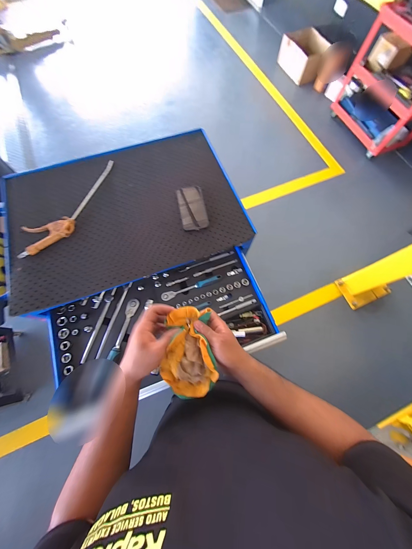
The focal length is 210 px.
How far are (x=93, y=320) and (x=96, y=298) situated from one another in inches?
2.64

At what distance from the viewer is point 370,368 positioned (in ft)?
5.231

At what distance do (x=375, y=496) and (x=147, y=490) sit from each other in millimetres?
229

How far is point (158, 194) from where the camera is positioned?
0.663m

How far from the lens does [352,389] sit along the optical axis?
5.234ft

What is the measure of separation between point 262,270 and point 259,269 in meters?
0.046

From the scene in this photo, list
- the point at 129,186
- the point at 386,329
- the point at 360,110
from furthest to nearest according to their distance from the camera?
the point at 360,110 → the point at 386,329 → the point at 129,186

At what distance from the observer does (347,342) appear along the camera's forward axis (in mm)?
1645

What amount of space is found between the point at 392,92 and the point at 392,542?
8.899ft

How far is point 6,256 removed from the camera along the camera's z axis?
58.7 centimetres

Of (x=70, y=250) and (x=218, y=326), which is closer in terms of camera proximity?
(x=218, y=326)

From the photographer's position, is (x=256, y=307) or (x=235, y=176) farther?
(x=235, y=176)

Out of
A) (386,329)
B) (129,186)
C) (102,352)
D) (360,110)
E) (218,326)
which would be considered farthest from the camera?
(360,110)

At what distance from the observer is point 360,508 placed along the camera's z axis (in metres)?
0.189

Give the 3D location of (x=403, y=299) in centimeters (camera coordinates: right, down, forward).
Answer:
(137.1, 17.1, 146.9)

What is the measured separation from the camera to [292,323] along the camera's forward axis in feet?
5.544

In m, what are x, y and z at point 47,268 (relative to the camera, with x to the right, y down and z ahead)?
(-0.429, -0.016, 0.572)

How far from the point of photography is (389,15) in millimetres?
1610

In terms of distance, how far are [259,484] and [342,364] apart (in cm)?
179.4

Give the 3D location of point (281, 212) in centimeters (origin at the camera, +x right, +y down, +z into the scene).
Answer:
(79.1, -64.5, 220.2)

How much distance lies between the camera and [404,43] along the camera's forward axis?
163.5 centimetres

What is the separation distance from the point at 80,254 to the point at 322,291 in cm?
164.3

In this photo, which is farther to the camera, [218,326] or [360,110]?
[360,110]
